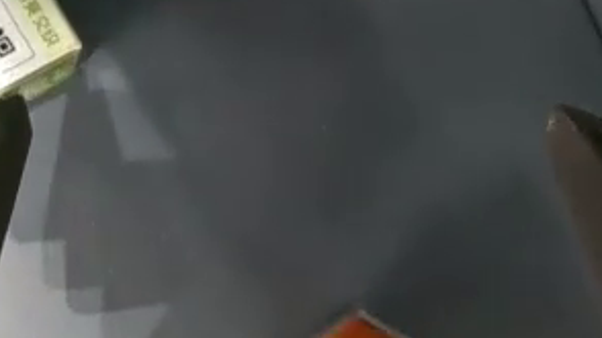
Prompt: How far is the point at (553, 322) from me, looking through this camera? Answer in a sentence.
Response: Relative to the camera, the point at (553, 322) sits at a depth of 0.22 m.

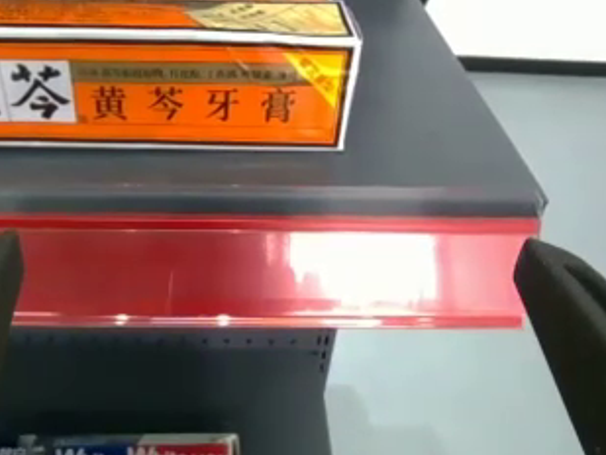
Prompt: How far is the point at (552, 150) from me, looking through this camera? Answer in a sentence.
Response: Relative to the camera, the point at (552, 150) sits at a depth of 2.15 m.

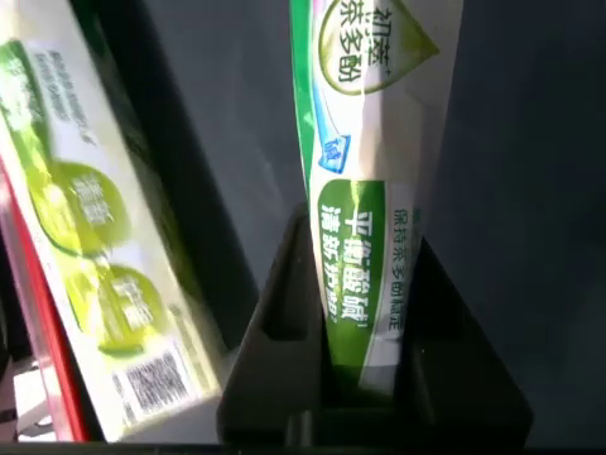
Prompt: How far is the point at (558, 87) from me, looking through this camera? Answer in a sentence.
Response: Relative to the camera, the point at (558, 87) sits at a depth of 0.20 m.

